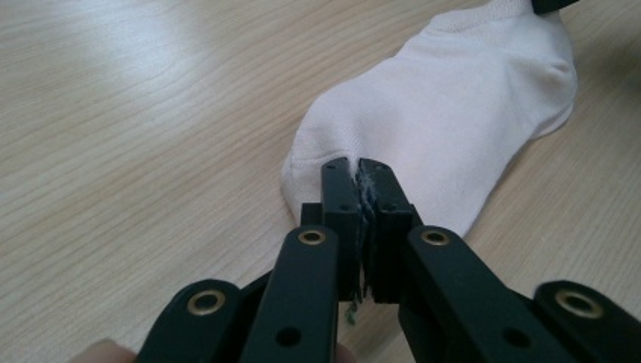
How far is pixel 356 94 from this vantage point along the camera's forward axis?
0.14m

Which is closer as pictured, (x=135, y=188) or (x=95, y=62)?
(x=135, y=188)

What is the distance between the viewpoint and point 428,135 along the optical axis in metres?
0.14

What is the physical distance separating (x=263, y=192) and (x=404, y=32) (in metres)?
0.15

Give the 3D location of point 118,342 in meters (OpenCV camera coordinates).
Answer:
(-0.068, 0.054, 0.110)

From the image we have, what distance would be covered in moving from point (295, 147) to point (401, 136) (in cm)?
4.6

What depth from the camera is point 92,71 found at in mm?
175

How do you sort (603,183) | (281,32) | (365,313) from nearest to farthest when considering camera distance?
(365,313)
(603,183)
(281,32)

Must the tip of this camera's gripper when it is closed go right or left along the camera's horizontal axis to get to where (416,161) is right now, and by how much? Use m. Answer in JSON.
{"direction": "right", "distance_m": 0.028}

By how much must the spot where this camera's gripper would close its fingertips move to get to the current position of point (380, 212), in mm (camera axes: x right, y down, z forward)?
(5, 0, -34)

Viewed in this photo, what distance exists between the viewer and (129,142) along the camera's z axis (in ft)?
0.50

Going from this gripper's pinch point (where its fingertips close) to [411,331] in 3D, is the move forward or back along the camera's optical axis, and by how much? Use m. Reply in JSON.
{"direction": "back", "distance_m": 0.039}

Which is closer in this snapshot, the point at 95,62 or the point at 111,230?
the point at 111,230

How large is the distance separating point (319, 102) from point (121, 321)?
0.11 m

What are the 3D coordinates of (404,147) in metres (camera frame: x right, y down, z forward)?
(0.034, -0.014, 0.133)

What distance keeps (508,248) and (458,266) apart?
0.309ft

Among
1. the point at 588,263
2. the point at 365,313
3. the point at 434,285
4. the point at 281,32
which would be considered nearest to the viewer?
the point at 434,285

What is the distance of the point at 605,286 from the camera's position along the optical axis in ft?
0.44

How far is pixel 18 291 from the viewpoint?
116 mm

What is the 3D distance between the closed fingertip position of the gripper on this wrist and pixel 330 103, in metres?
0.04

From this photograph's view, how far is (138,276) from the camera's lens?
4.79 inches

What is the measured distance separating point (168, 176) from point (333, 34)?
5.33 inches

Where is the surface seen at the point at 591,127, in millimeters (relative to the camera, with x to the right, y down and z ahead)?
(154, -31, 184)

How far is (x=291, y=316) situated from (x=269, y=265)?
77 millimetres

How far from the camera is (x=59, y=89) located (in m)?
0.17

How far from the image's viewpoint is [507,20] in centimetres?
17.8

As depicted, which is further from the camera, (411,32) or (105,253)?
(411,32)
